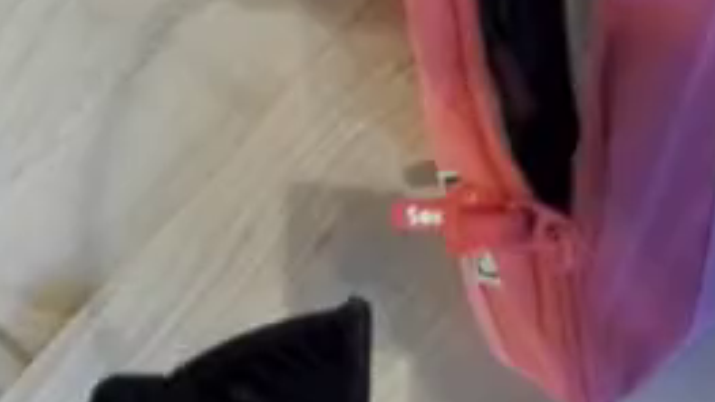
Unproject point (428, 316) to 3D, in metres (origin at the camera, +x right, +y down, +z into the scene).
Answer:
(0.024, 0.040, 0.338)

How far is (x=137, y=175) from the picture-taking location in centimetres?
34.1

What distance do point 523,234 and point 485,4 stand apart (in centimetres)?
5.7

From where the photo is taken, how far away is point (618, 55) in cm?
24.6

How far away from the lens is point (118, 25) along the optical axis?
1.106ft

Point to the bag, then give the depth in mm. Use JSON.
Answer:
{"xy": [583, 80], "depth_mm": 245}

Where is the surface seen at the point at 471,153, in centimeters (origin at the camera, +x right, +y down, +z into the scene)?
(2.9, -1.2, 25.1)

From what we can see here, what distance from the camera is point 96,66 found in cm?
33.9

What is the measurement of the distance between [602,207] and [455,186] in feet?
0.13

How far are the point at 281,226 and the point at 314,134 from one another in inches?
1.31

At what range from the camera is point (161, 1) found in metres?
0.34

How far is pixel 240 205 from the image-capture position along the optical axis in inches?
13.37

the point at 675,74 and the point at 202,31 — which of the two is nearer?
the point at 675,74

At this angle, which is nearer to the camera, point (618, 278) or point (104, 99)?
point (618, 278)

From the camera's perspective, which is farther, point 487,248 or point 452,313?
point 452,313

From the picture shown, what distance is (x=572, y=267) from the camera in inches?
9.57

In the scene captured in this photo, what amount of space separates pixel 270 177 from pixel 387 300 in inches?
2.27

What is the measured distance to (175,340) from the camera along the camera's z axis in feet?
1.13
